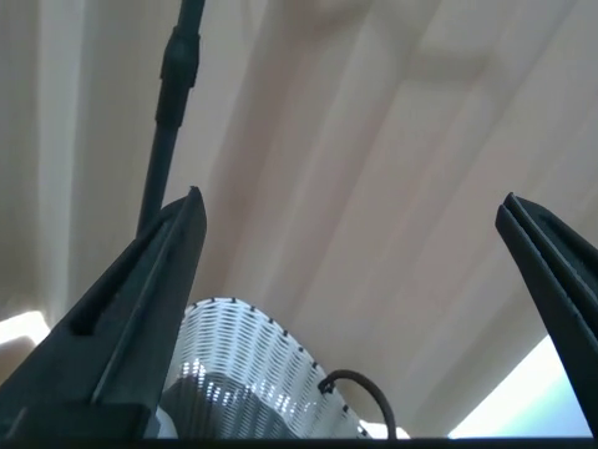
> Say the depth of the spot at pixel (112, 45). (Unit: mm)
Around 587 millimetres.
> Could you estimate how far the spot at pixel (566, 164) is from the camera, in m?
Roughly 0.687 metres.
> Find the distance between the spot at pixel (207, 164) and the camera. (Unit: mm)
It's about 689 millimetres away.
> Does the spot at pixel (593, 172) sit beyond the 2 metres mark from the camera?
No.
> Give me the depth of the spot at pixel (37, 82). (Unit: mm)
Approximately 612 millimetres.
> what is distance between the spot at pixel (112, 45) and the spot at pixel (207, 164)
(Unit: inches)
8.4 inches or so.
